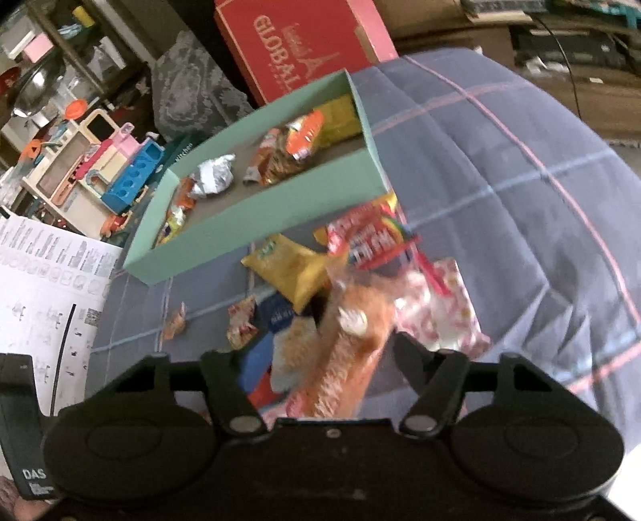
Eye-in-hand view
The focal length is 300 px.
Give the 3D distance separating the red box located at (297, 44) and the blue checked cloth located at (501, 200).
Answer:
55.5 centimeters
Distance, the point at (470, 262) to the point at (211, 328)?
Answer:
26.2 centimeters
Could you estimate how far the point at (470, 262) is from the camera?
Answer:
21.1 centimeters
Say the depth of the red box located at (297, 44).
Answer:
51.2 centimeters
